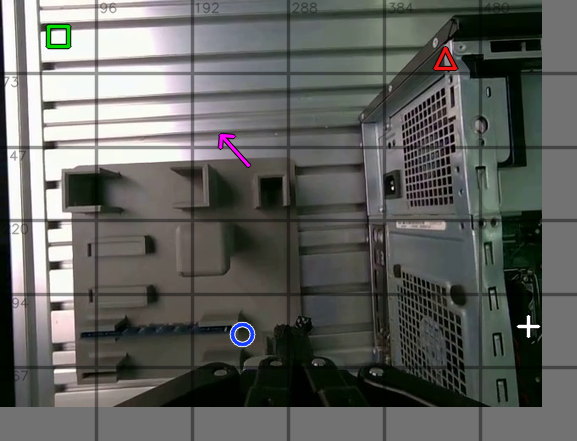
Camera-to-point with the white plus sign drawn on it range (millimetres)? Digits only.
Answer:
316
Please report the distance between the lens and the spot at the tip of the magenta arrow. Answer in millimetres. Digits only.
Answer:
336
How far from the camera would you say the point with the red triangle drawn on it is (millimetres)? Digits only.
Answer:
179
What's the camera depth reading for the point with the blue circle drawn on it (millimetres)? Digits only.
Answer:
323
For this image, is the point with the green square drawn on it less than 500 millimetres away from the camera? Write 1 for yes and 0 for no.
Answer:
1
